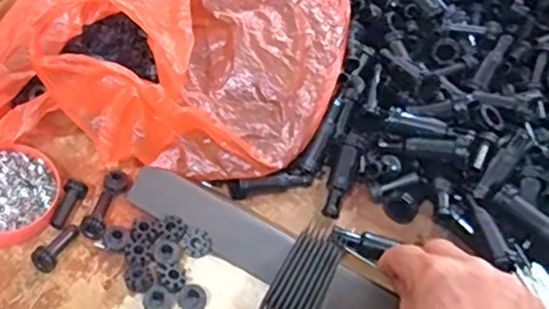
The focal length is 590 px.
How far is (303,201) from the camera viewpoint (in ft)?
1.623

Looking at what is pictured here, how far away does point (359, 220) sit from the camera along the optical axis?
49.8 cm

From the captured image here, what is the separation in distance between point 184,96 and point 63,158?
0.368ft

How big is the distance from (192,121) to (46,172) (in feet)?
0.403

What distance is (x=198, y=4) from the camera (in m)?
0.480

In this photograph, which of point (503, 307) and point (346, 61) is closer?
point (503, 307)

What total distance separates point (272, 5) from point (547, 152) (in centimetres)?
24.7

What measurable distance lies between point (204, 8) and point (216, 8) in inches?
0.40

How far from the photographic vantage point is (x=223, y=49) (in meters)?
0.478

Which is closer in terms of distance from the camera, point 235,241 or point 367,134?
point 235,241

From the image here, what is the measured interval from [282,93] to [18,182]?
8.51 inches

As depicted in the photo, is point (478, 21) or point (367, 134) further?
point (478, 21)

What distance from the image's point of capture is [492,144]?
510mm

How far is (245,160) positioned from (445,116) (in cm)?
17.8

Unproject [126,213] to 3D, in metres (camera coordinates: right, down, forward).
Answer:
(-0.113, 0.045, 0.443)

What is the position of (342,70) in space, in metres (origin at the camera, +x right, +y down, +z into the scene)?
(0.054, -0.071, 0.515)

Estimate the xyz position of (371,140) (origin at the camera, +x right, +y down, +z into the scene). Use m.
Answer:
(0.079, -0.014, 0.530)

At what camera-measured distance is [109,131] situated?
0.422 m

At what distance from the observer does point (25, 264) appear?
394 millimetres

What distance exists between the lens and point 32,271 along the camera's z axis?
1.286 feet

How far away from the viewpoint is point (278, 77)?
1.560ft

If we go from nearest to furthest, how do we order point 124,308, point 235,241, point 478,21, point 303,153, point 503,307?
point 503,307, point 124,308, point 235,241, point 303,153, point 478,21

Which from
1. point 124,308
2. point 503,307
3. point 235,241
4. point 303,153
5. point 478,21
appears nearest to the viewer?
point 503,307
